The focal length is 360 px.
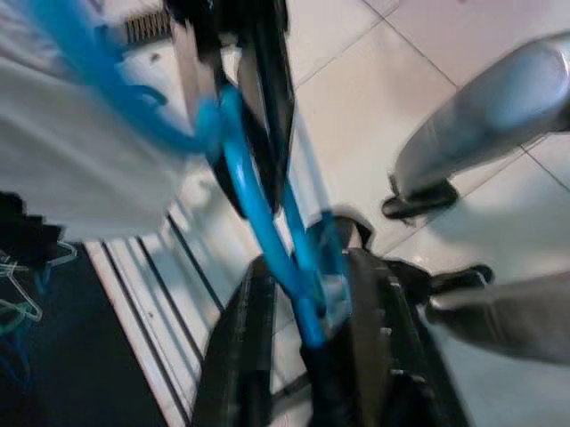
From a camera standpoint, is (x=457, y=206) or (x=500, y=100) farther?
(x=457, y=206)

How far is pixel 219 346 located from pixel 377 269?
44 mm

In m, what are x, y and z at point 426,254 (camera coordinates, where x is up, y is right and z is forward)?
(-0.081, 0.269, 0.709)

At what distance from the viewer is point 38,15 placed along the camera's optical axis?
86 mm

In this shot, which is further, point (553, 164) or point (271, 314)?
point (553, 164)

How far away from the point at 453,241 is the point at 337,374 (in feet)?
2.241

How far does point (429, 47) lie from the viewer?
2.599ft

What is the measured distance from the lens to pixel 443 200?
679mm

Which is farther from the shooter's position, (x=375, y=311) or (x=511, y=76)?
(x=511, y=76)

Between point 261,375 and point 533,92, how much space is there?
1.053 ft

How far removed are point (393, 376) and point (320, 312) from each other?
3.8cm

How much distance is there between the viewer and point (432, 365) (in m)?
0.072

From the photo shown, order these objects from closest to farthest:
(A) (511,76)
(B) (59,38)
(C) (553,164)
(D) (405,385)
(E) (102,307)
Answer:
(D) (405,385) → (B) (59,38) → (A) (511,76) → (C) (553,164) → (E) (102,307)

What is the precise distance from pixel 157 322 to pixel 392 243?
1.862ft

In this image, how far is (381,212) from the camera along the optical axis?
2.462 feet

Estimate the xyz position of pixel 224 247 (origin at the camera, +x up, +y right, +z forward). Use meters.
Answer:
(-0.077, -0.145, 0.822)

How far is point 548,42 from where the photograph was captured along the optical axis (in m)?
0.280

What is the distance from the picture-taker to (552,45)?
0.276 metres

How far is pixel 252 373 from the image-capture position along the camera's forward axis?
0.231 feet

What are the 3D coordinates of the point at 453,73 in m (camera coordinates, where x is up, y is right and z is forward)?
(0.298, 0.350, 0.764)

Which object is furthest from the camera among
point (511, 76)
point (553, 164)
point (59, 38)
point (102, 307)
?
point (102, 307)

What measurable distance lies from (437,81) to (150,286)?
2.635ft

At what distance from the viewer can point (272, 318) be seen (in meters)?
0.084
